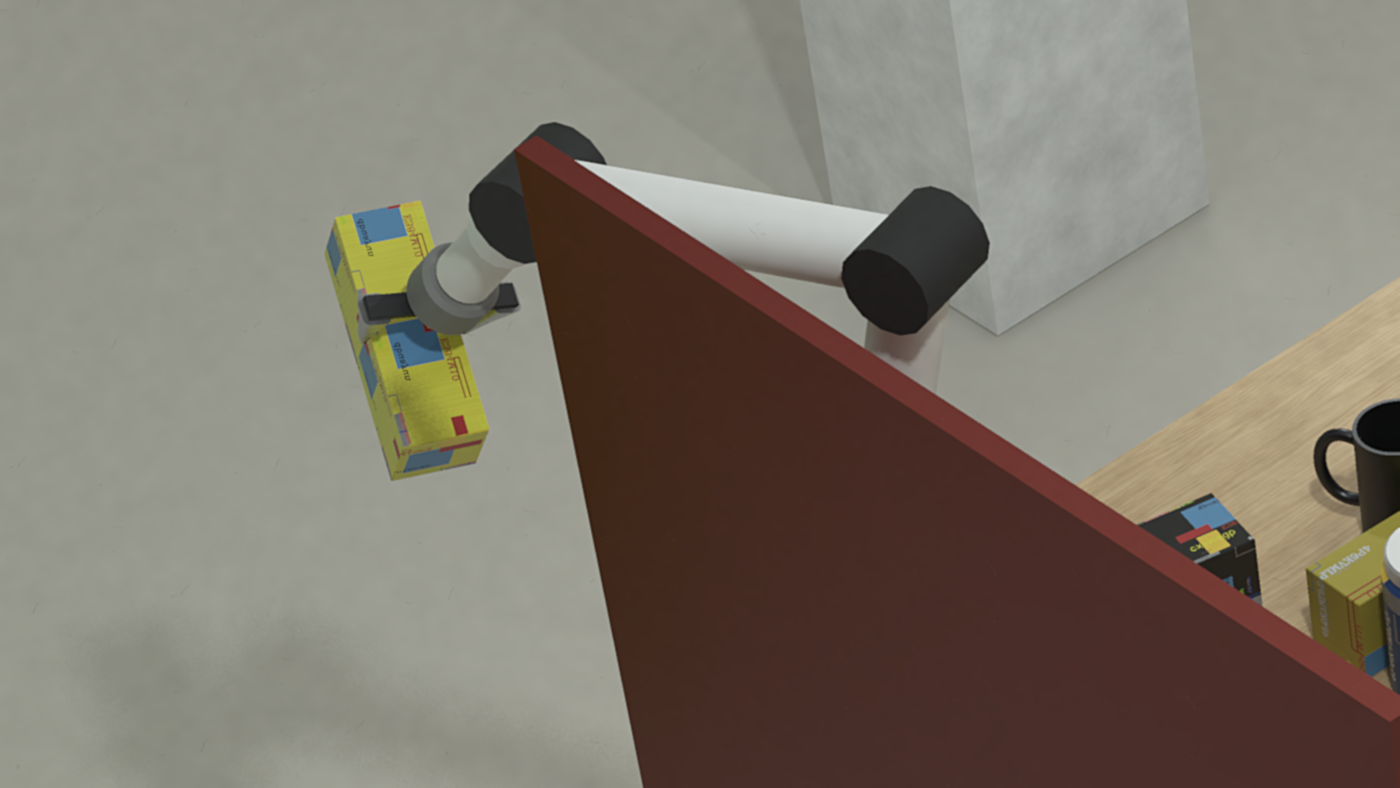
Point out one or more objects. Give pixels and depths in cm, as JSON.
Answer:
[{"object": "box", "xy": [405, 351], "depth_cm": 465.0}]

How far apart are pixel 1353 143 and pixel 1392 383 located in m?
1.68

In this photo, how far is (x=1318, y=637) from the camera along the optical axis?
447.3 centimetres

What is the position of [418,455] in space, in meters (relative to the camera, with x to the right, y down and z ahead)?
(-0.215, 0.047, 4.644)

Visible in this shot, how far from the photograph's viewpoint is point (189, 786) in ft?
19.12

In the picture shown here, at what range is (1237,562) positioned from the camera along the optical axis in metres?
4.35

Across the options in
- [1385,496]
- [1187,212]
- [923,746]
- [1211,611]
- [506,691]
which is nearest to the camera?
[1211,611]

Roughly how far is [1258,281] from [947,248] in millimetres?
1989

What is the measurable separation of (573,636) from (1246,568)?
1.65m

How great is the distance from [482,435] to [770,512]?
57.7 centimetres

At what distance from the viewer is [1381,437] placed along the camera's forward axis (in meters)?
4.54

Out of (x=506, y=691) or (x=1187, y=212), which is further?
(x=1187, y=212)

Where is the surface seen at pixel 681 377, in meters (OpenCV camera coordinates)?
(-0.013, -0.011, 4.119)

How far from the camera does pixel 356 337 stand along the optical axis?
15.406ft

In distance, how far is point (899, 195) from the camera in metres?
6.21

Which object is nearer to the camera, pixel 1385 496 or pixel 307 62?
pixel 1385 496

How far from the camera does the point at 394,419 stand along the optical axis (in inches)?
182.24

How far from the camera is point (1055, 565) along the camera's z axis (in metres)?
3.82
